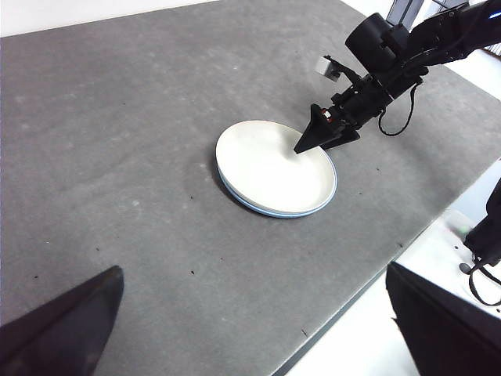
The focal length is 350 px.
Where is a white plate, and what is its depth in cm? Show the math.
Location: (279, 180)
Endpoints: (217, 143), (333, 193)
Apparent span = √((333 - 217)² + (193 - 143)²) = 126 px
Actual span ≈ 20.4 cm
Distance from the camera = focal length · actual span / apparent span = 350 · 20.4 / 126 = 56.7 cm
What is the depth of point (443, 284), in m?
0.52
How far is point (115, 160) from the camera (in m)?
0.56
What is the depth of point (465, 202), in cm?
65.0
